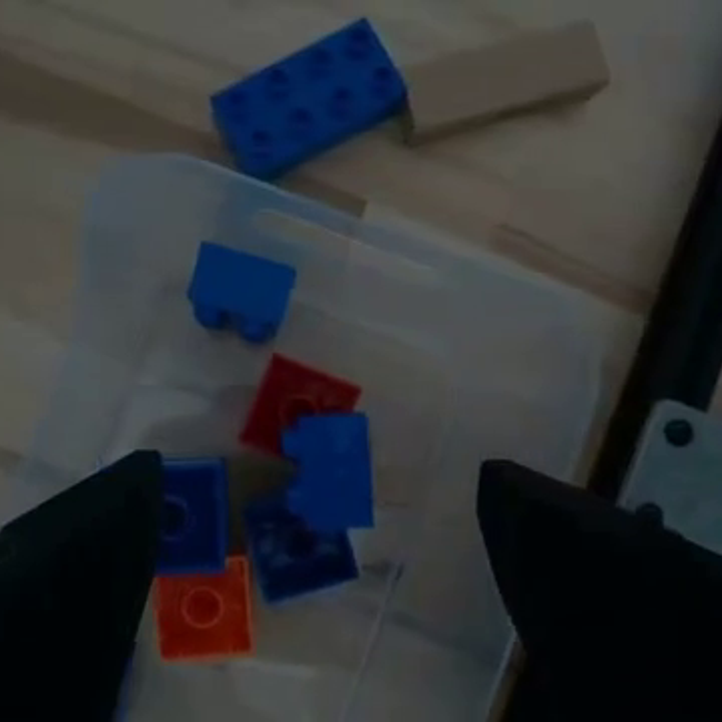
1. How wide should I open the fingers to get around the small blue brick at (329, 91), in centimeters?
3.4 centimeters
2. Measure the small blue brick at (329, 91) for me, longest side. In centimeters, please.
6.6 centimeters
